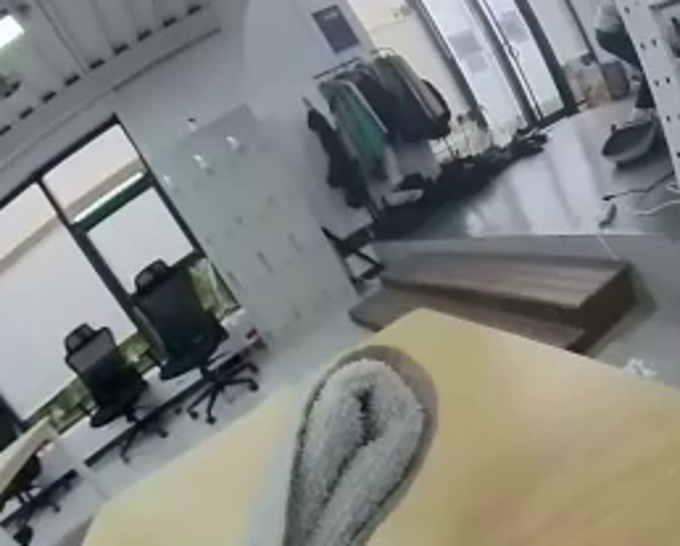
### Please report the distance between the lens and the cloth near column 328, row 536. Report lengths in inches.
3.1

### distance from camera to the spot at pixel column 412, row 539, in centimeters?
23.1

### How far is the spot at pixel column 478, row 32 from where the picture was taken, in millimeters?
4409

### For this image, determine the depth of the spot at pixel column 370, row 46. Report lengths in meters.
3.725

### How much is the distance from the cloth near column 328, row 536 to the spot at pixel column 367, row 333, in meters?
2.589

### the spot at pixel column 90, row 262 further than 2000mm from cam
Yes

